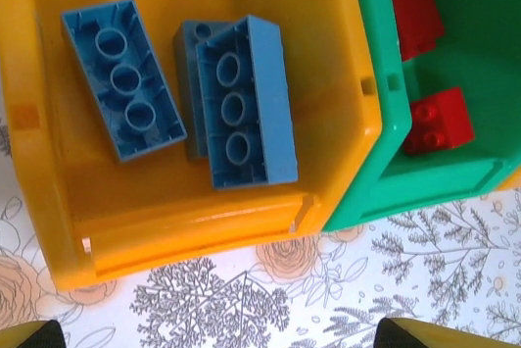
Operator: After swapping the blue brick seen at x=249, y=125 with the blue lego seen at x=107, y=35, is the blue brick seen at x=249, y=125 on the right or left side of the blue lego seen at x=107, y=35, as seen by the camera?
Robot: left
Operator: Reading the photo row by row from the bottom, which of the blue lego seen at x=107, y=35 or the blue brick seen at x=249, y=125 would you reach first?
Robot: the blue brick
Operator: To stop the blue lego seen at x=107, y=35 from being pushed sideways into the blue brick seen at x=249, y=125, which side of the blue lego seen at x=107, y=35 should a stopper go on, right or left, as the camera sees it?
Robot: right
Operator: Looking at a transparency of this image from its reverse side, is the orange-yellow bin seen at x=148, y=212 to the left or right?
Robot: right
